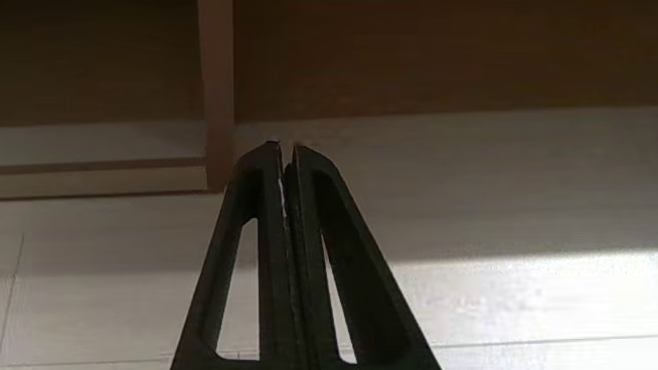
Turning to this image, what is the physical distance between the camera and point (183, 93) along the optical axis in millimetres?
931

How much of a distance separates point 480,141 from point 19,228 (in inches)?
26.86

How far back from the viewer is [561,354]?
828mm

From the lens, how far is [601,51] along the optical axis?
117.7 cm

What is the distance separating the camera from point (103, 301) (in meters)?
0.80

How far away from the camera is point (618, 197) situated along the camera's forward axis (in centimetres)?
98.6

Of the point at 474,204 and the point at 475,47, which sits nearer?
the point at 474,204

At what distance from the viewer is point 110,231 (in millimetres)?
861

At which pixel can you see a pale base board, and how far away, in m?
(4, 147), 0.839 m

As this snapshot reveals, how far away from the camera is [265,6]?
1.19 meters

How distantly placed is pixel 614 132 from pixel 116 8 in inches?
31.49

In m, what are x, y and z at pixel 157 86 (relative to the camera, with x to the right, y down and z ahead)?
(-0.252, -0.144, 0.935)

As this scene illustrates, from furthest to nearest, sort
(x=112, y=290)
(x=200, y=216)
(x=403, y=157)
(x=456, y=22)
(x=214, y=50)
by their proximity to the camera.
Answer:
(x=456, y=22) → (x=403, y=157) → (x=200, y=216) → (x=112, y=290) → (x=214, y=50)

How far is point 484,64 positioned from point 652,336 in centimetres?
49.3

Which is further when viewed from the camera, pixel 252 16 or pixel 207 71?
pixel 252 16

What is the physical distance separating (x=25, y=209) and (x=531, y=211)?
704 millimetres

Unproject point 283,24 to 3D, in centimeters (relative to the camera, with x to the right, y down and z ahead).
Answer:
(-8.4, -28.3, 115.8)

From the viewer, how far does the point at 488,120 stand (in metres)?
1.06
